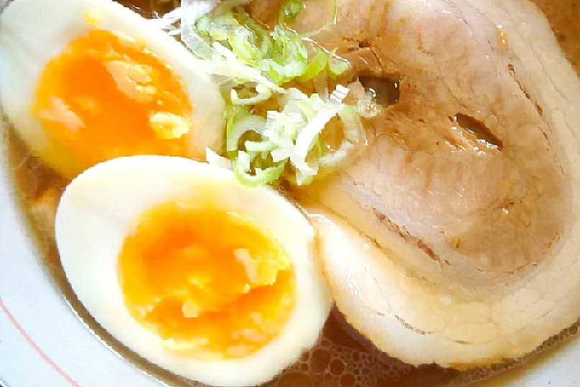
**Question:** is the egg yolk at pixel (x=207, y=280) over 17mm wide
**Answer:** Yes

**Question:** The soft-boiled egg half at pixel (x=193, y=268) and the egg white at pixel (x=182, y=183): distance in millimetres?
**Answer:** About 17mm

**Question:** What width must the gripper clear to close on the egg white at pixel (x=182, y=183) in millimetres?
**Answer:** About 39mm

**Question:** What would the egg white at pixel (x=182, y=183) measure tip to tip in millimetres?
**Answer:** About 57mm

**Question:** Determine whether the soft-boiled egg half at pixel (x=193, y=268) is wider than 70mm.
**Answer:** No

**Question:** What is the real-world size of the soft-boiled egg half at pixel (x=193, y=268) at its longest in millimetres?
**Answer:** About 56mm

